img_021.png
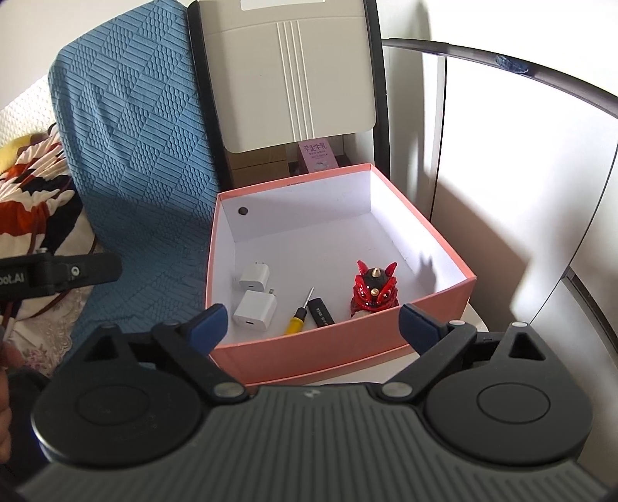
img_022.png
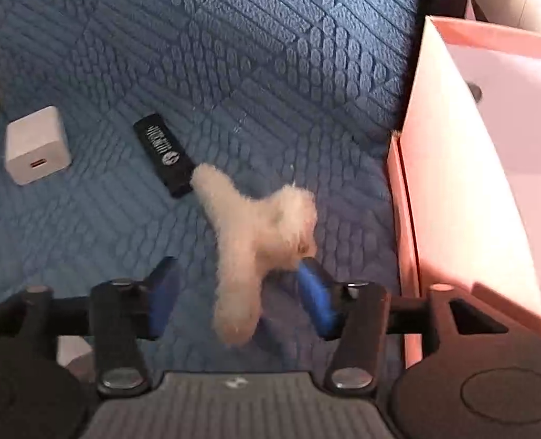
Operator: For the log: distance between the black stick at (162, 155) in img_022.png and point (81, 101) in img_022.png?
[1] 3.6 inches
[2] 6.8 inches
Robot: 1
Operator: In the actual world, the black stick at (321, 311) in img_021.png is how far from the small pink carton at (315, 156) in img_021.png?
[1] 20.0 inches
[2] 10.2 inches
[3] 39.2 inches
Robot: 3
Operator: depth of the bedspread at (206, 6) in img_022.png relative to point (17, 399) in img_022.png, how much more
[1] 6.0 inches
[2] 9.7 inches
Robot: 1
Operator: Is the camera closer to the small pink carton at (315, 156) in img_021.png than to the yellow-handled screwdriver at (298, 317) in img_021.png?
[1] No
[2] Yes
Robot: 1
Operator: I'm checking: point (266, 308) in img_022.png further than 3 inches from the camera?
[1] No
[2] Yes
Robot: 2
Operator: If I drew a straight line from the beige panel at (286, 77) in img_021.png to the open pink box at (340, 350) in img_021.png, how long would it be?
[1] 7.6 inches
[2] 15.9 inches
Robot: 2
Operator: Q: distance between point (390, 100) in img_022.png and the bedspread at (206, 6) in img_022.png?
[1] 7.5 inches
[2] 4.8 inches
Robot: 2
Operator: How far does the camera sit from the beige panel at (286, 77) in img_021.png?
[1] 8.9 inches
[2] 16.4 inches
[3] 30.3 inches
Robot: 2
